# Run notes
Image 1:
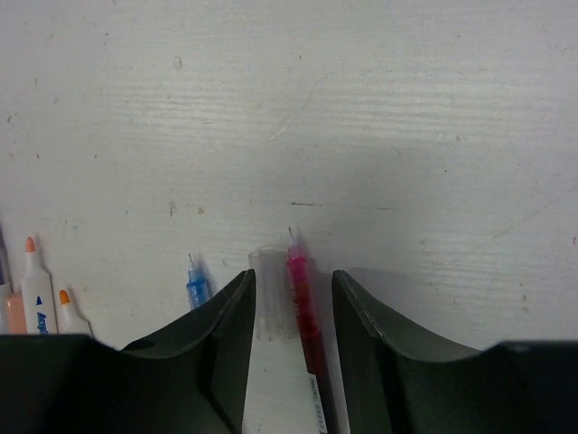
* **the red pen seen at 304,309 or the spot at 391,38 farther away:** The red pen seen at 304,309
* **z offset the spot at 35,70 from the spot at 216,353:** 0.097 meters
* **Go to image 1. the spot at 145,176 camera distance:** 0.168 meters
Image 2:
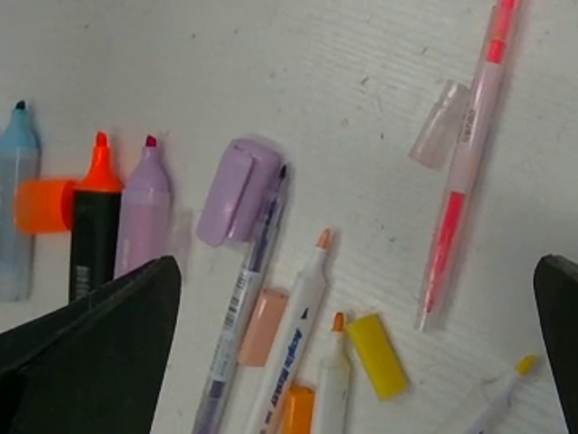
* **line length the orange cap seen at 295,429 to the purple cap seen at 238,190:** 0.097 meters
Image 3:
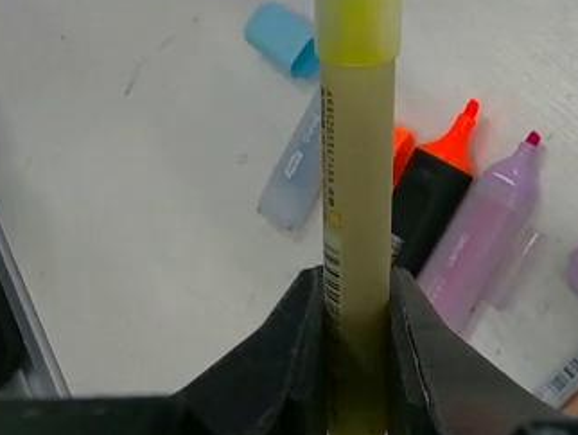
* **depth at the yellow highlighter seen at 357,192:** 0.103 meters
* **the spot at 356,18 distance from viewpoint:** 0.090 meters
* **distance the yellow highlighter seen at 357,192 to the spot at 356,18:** 0.026 meters
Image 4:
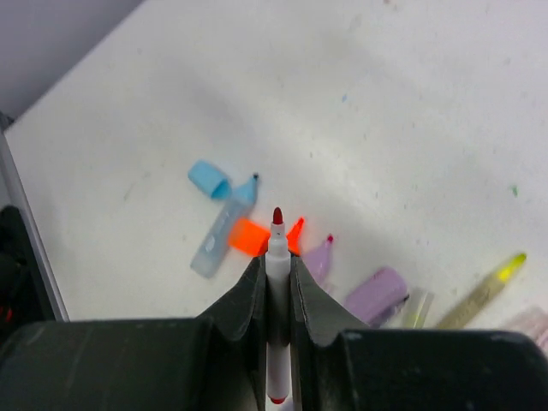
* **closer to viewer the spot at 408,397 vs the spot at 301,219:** The spot at 408,397
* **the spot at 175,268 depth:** 0.315 meters
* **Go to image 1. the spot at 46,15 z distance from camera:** 0.165 meters
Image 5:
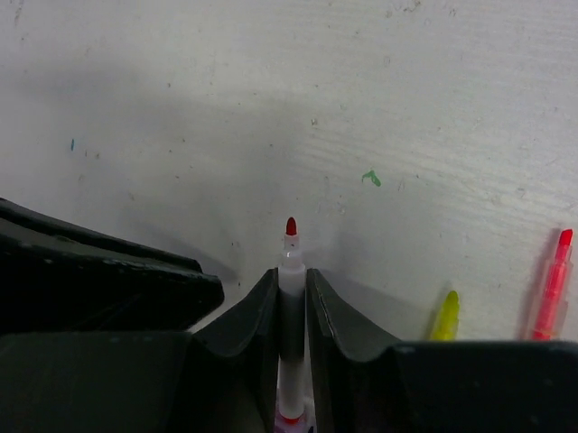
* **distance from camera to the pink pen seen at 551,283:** 0.122 meters
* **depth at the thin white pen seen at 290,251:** 0.129 meters
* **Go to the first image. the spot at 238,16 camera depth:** 0.145 meters
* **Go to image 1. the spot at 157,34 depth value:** 0.154 meters
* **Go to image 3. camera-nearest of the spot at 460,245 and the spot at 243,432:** The spot at 243,432
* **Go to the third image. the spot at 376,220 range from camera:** 0.106 meters
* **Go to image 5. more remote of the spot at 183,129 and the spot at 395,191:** The spot at 183,129
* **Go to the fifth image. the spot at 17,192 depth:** 0.202 meters
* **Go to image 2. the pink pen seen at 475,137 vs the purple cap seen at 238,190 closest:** The pink pen
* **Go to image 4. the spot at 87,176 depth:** 0.396 meters
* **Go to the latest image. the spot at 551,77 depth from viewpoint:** 0.124 meters
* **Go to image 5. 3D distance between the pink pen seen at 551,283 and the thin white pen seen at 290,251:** 0.092 meters
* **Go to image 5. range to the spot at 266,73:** 0.155 meters
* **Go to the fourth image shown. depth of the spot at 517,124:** 0.256 meters
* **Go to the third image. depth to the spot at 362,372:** 0.119 meters
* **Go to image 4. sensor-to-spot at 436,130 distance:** 0.275 meters
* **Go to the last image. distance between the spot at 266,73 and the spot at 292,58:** 0.013 meters
